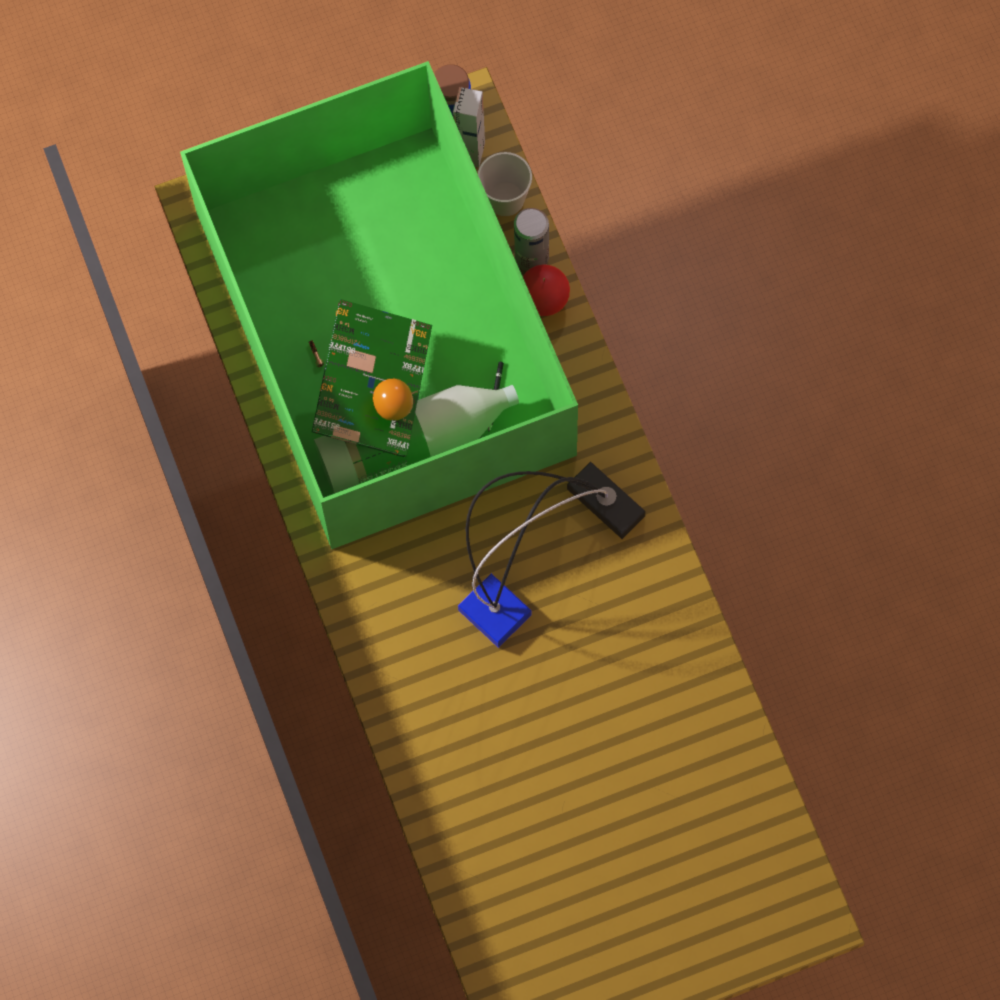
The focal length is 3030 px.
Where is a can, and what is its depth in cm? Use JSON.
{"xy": [531, 238], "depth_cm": 458.4}
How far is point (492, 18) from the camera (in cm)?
565.4
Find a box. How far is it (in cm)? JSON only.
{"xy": [470, 122], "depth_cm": 462.0}
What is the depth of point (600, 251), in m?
5.498
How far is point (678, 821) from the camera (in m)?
4.425
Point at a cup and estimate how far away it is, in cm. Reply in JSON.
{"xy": [505, 182], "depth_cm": 475.4}
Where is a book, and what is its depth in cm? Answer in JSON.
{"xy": [361, 368], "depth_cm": 452.6}
